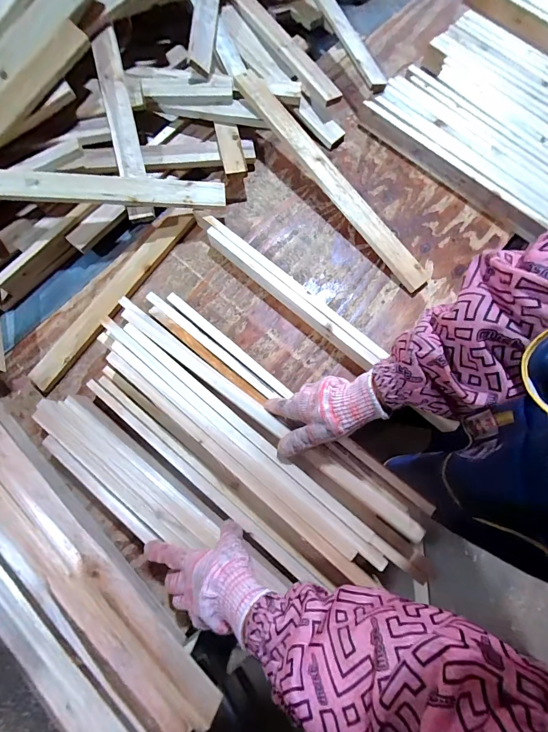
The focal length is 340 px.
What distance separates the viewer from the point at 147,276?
1.945 ft

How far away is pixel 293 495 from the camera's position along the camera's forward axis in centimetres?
42.5

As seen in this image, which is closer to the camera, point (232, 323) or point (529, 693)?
point (529, 693)

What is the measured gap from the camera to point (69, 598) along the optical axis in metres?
0.384

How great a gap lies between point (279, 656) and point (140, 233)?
647 millimetres

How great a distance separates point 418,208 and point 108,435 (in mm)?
645

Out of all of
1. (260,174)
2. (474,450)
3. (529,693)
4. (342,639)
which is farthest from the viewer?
(260,174)

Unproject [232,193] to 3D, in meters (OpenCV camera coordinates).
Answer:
(-0.076, -0.318, 0.622)

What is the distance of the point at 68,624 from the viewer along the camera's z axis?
14.18 inches

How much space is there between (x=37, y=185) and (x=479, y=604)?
59.00 inches

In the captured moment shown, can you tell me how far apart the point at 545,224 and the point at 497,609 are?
1082mm

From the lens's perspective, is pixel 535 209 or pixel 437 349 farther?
pixel 535 209

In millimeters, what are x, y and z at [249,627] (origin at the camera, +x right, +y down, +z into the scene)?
(-24, 253, 325)

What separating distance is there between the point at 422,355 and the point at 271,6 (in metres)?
0.881

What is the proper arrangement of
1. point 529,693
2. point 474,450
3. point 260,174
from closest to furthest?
point 529,693
point 474,450
point 260,174

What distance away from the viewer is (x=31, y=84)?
0.554m

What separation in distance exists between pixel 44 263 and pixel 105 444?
1.163ft

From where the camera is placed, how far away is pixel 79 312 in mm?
580

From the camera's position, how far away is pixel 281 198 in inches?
24.53

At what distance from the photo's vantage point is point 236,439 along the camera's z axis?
44.2 centimetres

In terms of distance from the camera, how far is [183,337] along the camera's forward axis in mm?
519

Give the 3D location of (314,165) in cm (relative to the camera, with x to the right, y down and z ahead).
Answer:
(6.9, -34.6, 58.0)

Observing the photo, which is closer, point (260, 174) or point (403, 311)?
point (403, 311)
